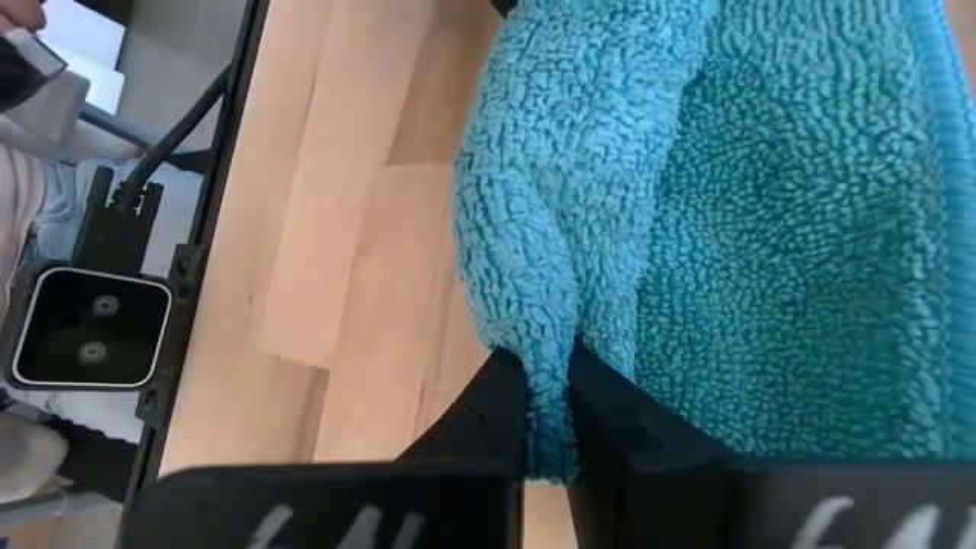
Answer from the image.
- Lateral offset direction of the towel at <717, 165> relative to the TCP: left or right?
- Right
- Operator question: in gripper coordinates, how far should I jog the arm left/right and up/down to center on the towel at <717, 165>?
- Right by 1.5 in, up by 1.6 in
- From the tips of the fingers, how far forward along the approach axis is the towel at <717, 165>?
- About 0.6 in
